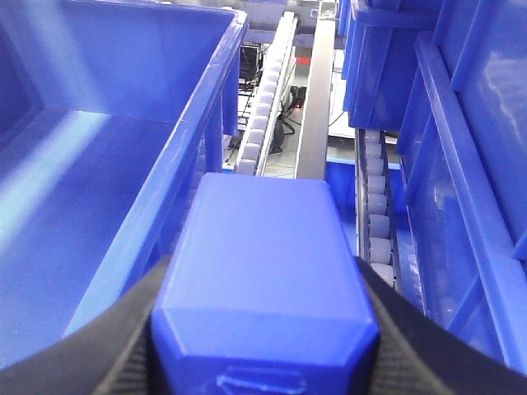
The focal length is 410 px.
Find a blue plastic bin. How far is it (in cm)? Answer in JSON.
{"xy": [264, 313], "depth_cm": 7.6}
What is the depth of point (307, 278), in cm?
8.6
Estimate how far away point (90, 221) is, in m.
0.458
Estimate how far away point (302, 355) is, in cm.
7.0
